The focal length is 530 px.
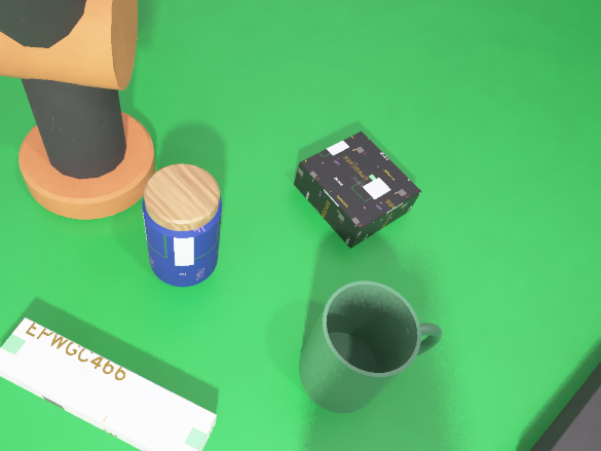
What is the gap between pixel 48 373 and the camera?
1.363ft

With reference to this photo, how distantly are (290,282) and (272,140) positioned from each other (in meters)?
0.192

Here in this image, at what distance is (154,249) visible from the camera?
0.463 m

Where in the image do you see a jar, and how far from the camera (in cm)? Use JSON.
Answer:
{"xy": [182, 224], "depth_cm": 42.0}

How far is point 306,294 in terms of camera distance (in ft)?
1.748

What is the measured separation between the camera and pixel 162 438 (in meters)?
0.405

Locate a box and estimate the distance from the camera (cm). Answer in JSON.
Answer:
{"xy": [105, 395], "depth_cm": 41.4}

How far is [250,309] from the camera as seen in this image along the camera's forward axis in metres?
0.513

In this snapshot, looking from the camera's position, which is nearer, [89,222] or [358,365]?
[358,365]

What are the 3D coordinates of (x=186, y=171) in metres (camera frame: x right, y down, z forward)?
(-0.097, -0.046, 0.446)

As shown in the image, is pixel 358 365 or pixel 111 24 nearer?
pixel 111 24

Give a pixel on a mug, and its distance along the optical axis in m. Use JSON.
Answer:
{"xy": [365, 342], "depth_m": 0.508}

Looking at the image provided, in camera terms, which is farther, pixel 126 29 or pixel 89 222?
pixel 89 222

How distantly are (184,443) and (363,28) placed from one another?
2.069 ft

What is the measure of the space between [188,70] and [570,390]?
0.571 metres

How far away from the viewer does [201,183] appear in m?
0.442

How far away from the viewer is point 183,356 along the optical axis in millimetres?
477

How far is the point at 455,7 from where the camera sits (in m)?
0.862

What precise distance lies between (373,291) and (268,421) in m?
0.148

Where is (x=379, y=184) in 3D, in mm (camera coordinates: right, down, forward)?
(86, -45, 574)
